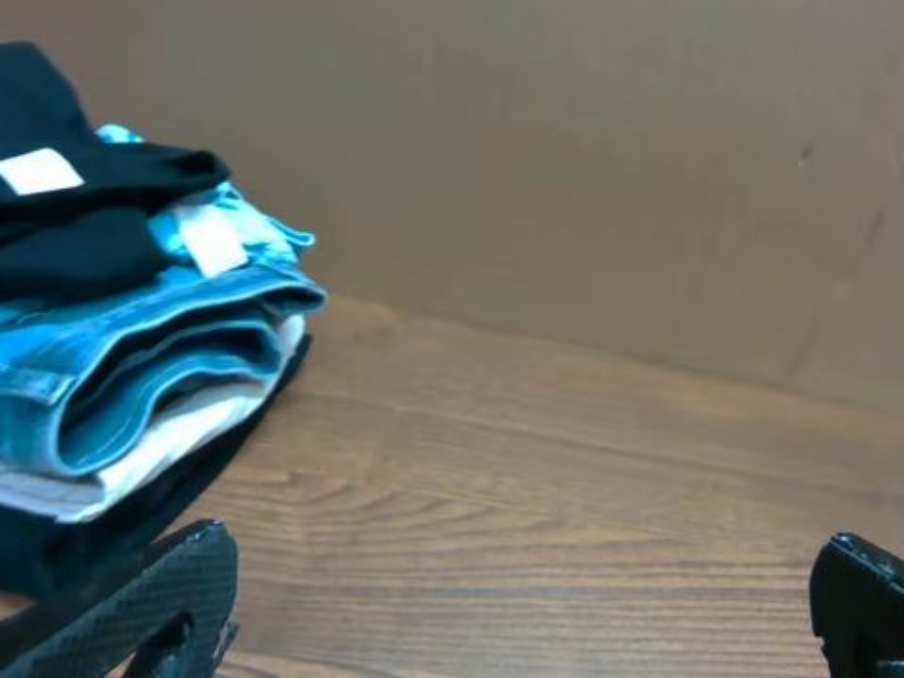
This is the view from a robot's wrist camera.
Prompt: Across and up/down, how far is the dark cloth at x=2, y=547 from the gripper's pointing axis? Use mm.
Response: 239 mm to the left, 133 mm down

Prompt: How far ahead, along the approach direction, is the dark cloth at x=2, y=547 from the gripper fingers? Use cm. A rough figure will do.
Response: 13 cm

